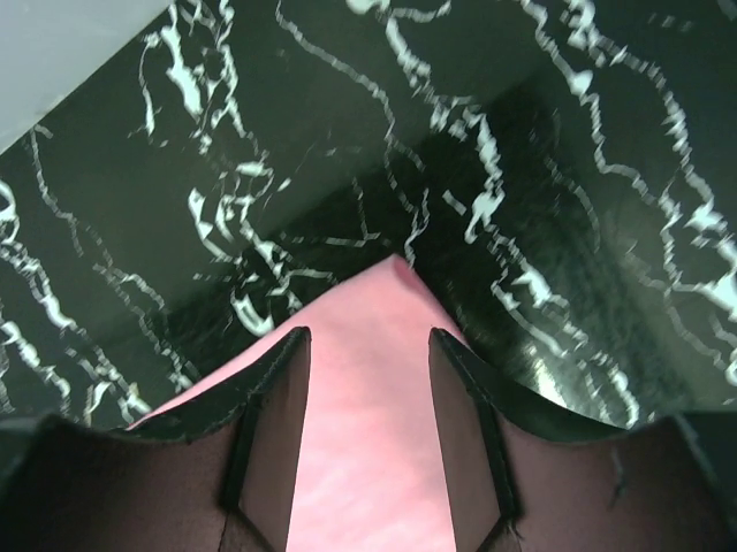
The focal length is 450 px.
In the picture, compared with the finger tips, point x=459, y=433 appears lower.
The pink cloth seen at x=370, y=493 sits 0.110 m from the gripper's fingertips.
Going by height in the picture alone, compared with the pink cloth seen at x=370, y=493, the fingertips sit higher.
